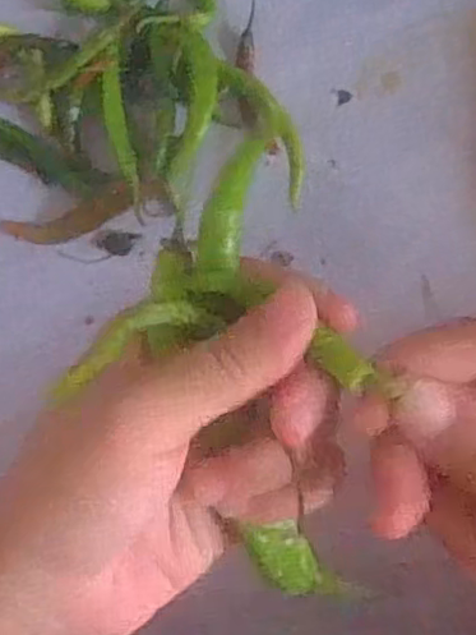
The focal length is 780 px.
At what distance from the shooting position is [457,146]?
48.1cm

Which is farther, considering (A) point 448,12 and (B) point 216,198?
(A) point 448,12

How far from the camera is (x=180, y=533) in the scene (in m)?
0.227

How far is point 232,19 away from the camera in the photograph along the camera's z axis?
18.67 inches

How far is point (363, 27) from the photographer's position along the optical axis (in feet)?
1.554

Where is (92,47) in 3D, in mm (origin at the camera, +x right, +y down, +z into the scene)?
(-90, -167, 469)

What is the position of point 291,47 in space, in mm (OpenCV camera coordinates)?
(34, -168, 474)

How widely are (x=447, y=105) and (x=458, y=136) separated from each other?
0.020 metres

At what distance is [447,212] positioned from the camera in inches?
19.11

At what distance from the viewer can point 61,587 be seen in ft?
0.686

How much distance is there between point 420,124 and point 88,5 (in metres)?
0.220

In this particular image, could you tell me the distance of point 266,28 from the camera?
472mm

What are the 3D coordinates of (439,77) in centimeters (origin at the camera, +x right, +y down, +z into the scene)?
(12.5, -14.9, 47.5)

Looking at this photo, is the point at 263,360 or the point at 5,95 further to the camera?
the point at 5,95

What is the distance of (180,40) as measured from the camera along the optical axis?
456 mm

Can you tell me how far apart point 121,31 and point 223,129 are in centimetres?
8.7

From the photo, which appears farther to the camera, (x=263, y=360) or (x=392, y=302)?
(x=392, y=302)

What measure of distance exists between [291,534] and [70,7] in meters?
0.365

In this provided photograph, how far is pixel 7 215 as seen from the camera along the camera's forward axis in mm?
507

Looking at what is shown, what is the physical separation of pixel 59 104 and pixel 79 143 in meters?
0.028

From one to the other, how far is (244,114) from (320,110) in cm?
4.8
